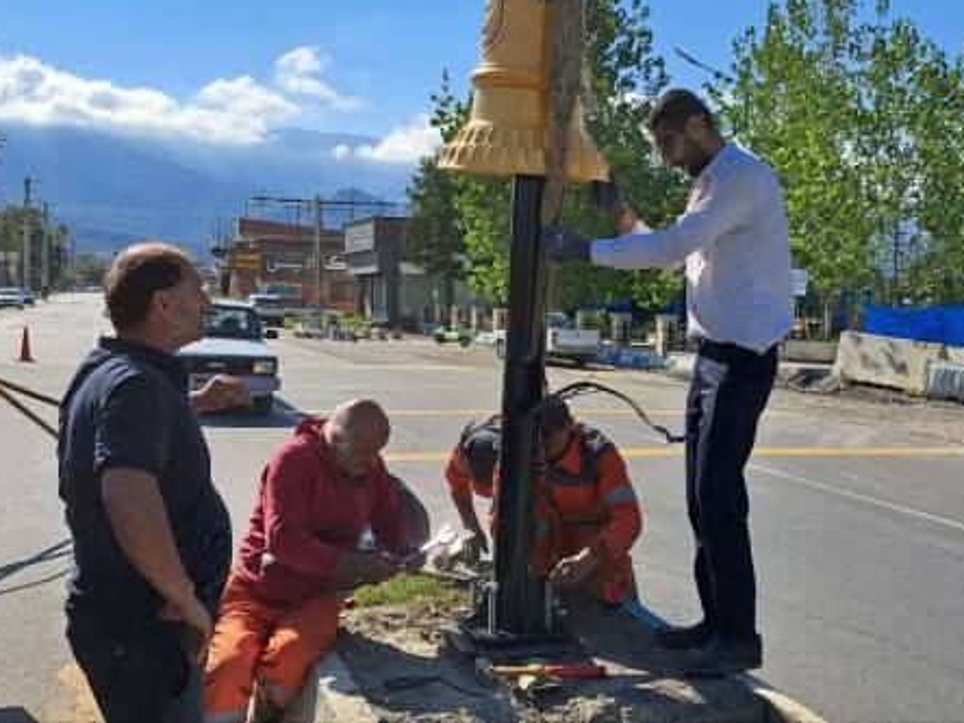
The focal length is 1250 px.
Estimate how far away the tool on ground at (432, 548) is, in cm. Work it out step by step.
Edges: (412, 567), (458, 527)
True size ≈ 24.3 cm
Size in the image = √((458 - 412)² + (567 - 527)²) = 61 px
Distance from the camera = focal length · true size / size in the image = 1250 · 24.3 / 61 = 498.0 cm
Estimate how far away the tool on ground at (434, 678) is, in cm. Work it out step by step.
Edges: (383, 686), (484, 693)
True size ≈ 32.0 cm
Size in the image = √((484 - 383)² + (693 - 686)²) = 101 px
Distance from the camera = focal length · true size / size in the image = 1250 · 32.0 / 101 = 396.0 cm
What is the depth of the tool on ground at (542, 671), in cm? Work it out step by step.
Edges: (491, 671), (607, 671)
True size ≈ 36.6 cm
Size in the image = 607 - 491 = 116 px
Distance from the camera = focal length · true size / size in the image = 1250 · 36.6 / 116 = 394.4 cm
